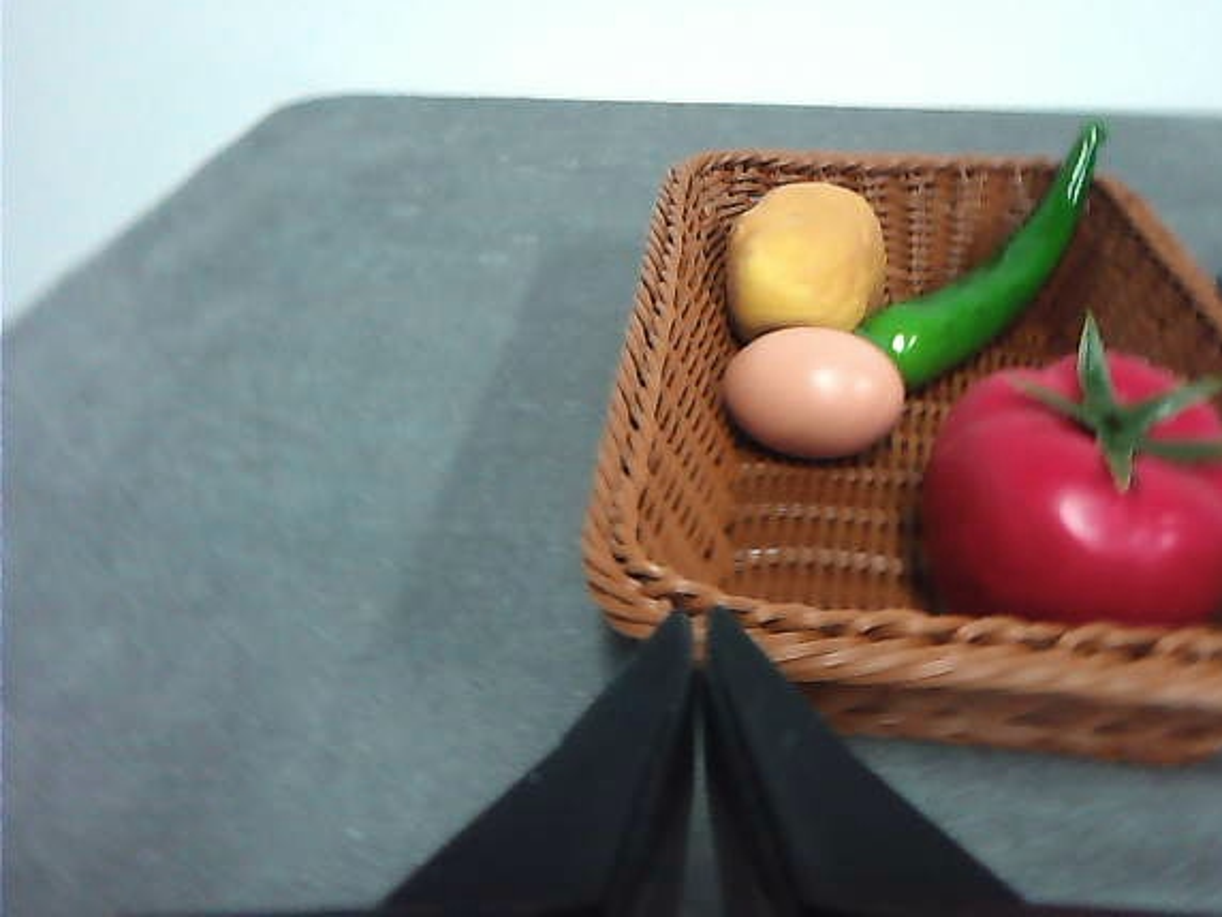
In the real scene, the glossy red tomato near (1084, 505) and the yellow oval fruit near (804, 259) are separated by 15.5 cm, point to point.
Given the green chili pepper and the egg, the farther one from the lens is the green chili pepper.
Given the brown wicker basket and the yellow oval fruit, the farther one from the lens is the yellow oval fruit.
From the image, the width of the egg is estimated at 6.0 cm.
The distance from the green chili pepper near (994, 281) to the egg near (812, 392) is 11.6 cm.
